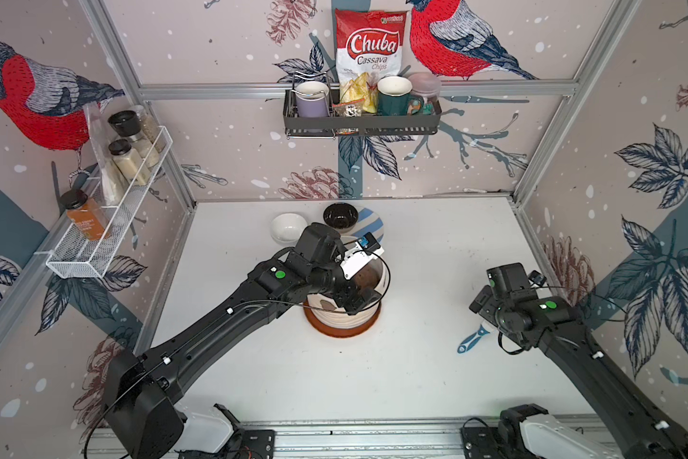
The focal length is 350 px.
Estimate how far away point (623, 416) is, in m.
0.43
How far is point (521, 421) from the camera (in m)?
0.64
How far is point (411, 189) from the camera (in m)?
1.26
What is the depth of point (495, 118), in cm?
106.9
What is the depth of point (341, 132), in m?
0.89
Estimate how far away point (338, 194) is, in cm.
126.4
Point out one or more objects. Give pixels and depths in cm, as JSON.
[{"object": "lilac mug", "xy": [313, 98], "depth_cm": 81.4}, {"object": "green mug", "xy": [393, 96], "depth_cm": 81.1}]
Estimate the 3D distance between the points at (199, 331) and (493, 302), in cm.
59.0
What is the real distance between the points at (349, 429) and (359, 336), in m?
0.21
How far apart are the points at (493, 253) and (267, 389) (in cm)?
77.2
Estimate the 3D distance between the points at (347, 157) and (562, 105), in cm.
64.9
